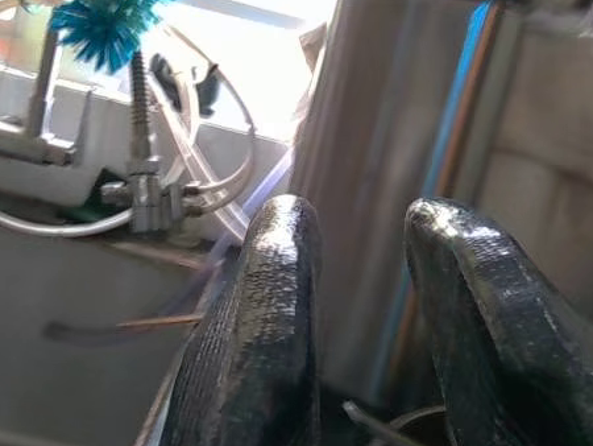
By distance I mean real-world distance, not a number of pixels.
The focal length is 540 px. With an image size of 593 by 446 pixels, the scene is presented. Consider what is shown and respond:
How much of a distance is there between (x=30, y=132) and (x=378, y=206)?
1.249 feet

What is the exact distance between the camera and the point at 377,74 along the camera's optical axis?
289 mm

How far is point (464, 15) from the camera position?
27.3 cm

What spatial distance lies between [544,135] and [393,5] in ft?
0.662

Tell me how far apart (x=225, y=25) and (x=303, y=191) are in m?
0.341

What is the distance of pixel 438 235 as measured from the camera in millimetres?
83

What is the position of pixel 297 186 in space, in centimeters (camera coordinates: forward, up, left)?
(31.7, 2.2, 0.0)

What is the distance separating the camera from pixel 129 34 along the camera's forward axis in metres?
0.360

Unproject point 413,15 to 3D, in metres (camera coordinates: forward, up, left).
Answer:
(0.282, 0.116, -0.065)

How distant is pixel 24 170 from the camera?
54.6 centimetres

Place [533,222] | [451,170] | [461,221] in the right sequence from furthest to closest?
[533,222] → [451,170] → [461,221]

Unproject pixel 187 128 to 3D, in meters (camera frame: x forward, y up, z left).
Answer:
(0.559, 0.102, 0.118)

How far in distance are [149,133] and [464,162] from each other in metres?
0.227

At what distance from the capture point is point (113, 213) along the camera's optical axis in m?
0.539

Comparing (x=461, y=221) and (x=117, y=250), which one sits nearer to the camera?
(x=461, y=221)

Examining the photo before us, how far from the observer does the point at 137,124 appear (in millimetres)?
381

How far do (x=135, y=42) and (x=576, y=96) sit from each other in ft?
1.141

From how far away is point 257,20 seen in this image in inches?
21.92

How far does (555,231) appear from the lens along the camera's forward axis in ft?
1.477

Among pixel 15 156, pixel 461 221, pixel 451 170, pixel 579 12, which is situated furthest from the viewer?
pixel 15 156

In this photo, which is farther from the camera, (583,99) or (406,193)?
(583,99)

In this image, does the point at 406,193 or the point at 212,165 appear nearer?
the point at 406,193

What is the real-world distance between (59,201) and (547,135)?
0.485m
